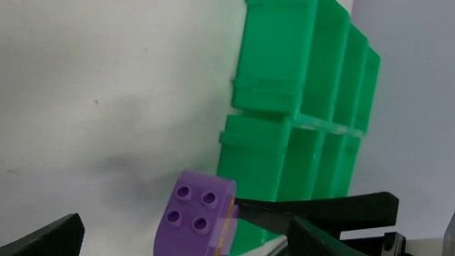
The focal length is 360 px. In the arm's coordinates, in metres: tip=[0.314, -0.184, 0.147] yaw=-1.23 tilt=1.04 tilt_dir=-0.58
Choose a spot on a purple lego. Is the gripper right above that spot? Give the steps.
Purple lego: at (200, 221)
Where the gripper would land: (14, 162)
Offset right in the picture ≈ 0.041 m
Offset up in the picture ≈ -0.023 m
Picture right, in the arm's axes = (cos(yaw), sin(yaw)) = (cos(-1.23), sin(-1.23)) = (0.334, -0.942)
Picture up, in the arm's axes = (-sin(yaw), cos(yaw)) = (0.942, 0.334)
Move = offset right × picture right + offset up × picture up = 0.041 × (0.334, -0.942) + (-0.023) × (0.942, 0.334) = (-0.008, -0.046) m
Goal = tip + move = (0.314, -0.184) + (-0.008, -0.046) = (0.306, -0.230) m
Length of the move = √((-0.008)² + (-0.046)²) = 0.047 m
Lined up (within 0.02 m)? 0.047 ≥ 0.02, so no
